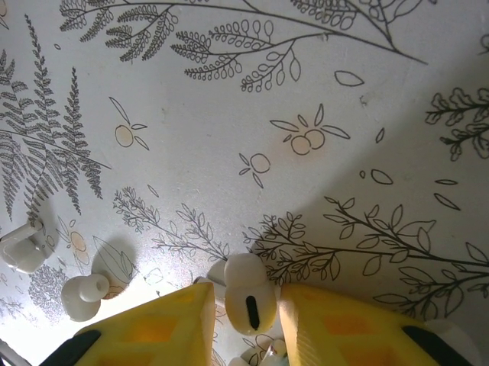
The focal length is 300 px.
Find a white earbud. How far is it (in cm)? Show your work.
Pixel: (84, 291)
Edge pixels: (71, 317), (93, 274)
Span in pixels = √((93 − 71)² + (317 − 274)²) = 48 px
True span ≈ 2.2 cm
Distance = focal length × true span ÷ span in pixels = 300 × 2.2 ÷ 48 = 13.8 cm
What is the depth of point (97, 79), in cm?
10.1
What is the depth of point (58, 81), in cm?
11.1
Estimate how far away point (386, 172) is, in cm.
6.8
